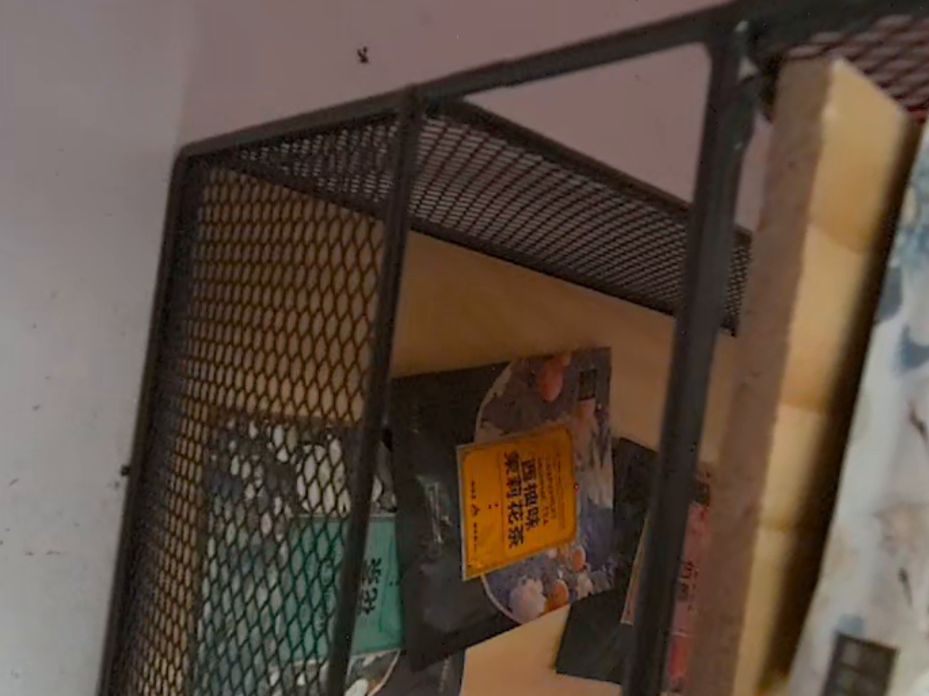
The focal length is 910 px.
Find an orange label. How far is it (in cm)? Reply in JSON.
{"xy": [522, 489], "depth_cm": 27.9}
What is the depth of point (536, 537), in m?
0.286
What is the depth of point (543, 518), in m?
0.287
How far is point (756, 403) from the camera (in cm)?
10.1
